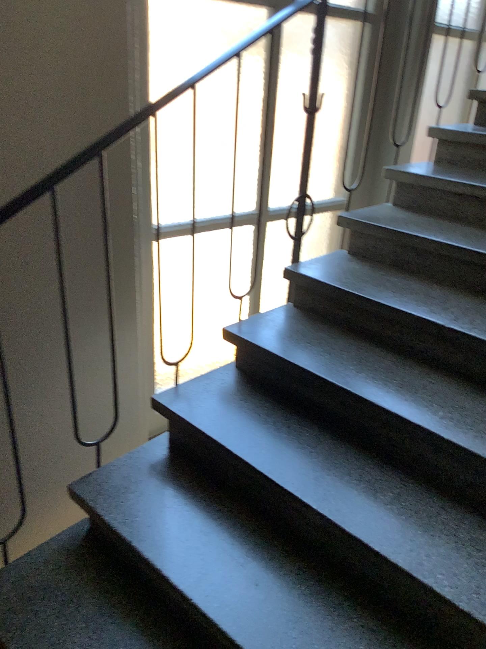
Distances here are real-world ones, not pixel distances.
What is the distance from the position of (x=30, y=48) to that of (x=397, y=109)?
1886 millimetres

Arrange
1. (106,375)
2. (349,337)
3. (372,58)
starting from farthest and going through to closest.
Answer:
(372,58)
(106,375)
(349,337)

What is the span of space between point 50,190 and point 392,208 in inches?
54.5

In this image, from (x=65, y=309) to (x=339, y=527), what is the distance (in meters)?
1.09

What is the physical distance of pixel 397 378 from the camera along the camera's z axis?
63.6 inches

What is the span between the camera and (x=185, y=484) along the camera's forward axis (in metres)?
1.59

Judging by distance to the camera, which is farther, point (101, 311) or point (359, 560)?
point (101, 311)

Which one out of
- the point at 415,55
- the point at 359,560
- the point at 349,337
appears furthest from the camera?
the point at 415,55

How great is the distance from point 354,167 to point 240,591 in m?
2.03

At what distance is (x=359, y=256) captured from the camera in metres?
2.14

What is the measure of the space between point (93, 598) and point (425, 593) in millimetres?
836

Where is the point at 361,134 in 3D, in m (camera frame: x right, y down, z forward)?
(0.57, -0.87, 2.55)

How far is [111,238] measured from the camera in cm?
182

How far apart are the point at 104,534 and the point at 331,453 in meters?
0.67

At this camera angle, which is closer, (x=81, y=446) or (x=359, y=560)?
(x=359, y=560)

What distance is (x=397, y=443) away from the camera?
4.99 feet

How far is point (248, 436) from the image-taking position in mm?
1578

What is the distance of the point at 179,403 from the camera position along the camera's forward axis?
173 cm

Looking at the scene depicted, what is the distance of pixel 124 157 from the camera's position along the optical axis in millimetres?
1746

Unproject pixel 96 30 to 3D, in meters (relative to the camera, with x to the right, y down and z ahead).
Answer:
(-0.42, -0.82, 1.54)

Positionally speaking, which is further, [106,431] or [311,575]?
[106,431]

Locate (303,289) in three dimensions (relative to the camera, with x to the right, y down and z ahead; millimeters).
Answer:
(227, -104, 1979)

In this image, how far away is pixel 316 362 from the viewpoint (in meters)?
1.67
